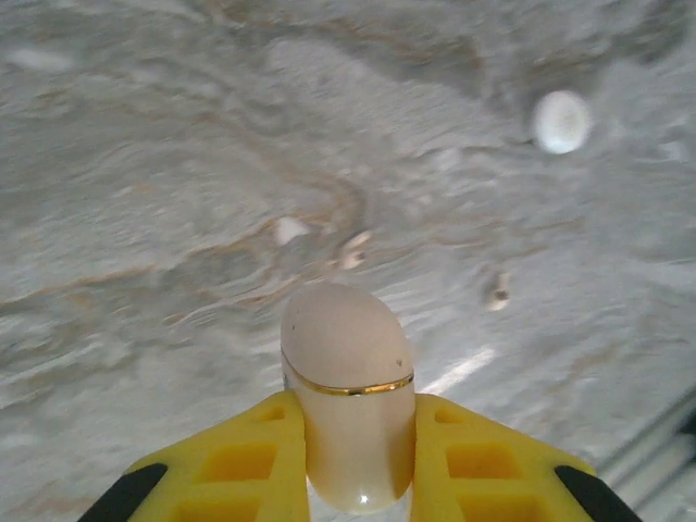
Q1. Estimate, in the real 3D scene, the distance from the white disc at pixel (x=562, y=120) to pixel (x=281, y=462).
[a] 351 mm
[b] 538 mm
A1. a

Q2. Camera-to-charging case at pixel (x=346, y=343) range?
[a] 77 mm
[b] 297 mm
[c] 585 mm
[d] 151 mm
A2. a

Q3. Seen from the camera, which is farther off, the table at pixel (x=163, y=163) or the white disc at pixel (x=562, y=120)?
[a] the white disc
[b] the table
A3. a

Q4. Need the farther of pixel (x=410, y=178) and pixel (x=305, y=389) from the camera.
[a] pixel (x=410, y=178)
[b] pixel (x=305, y=389)
A4. a

